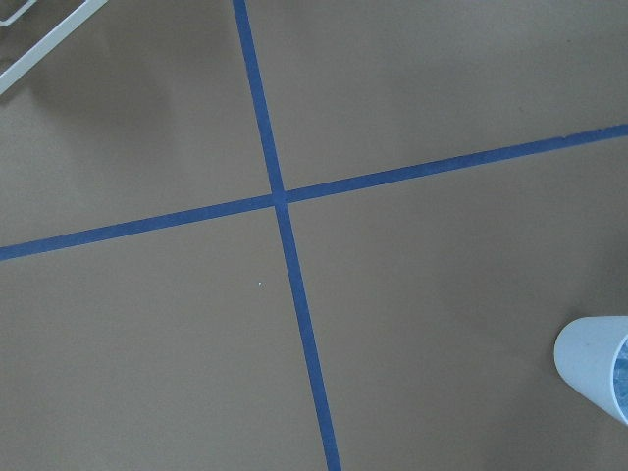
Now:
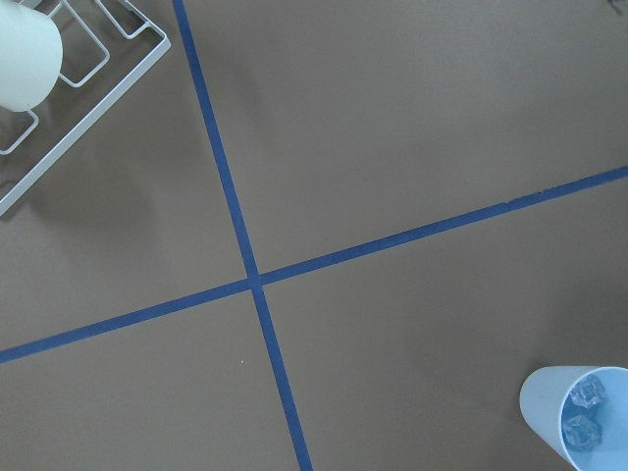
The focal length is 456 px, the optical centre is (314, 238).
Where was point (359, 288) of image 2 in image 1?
[393, 216]
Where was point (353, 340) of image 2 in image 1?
[382, 271]
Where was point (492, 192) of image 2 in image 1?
[549, 124]
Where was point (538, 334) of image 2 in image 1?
[580, 281]
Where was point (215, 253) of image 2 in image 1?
[237, 163]
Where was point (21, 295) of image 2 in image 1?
[16, 190]
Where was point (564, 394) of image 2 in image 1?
[618, 342]
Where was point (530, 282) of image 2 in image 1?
[578, 225]
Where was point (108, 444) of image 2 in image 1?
[108, 359]
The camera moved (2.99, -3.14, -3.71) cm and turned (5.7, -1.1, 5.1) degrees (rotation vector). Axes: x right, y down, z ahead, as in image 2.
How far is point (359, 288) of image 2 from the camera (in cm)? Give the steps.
Match in image 1: (393, 216)
Lens distortion: small
Without the rotation = (393, 216) rotated by (-5.7, 1.1, -5.1) degrees = (402, 254)
Shift in x = 402 − 359 = 43 px
Pixels from centre = 402 − 314 = 88 px
Depth = (focal length × move right − pixels from centre × move ahead) / shift = (456 × 2.99 − 88 × (-3.71)) / 43 = (1363.44 − (-326.48)) / 43 = 1689.92 / 43 = 39.3 cm
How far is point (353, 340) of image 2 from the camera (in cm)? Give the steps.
Match in image 1: (382, 271)
Lens distortion: small
Without the rotation = (382, 271) rotated by (-5.7, 1.1, -5.1) degrees = (397, 311)
Shift in x = 397 − 353 = 44 px
Pixels from centre = 397 − 314 = 83 px
Depth = (focal length × move right − pixels from centre × move ahead) / shift = (456 × 2.99 − 83 × (-3.71)) / 44 = (1363.44 − (-307.93)) / 44 = 1671.37 / 44 = 38.0 cm
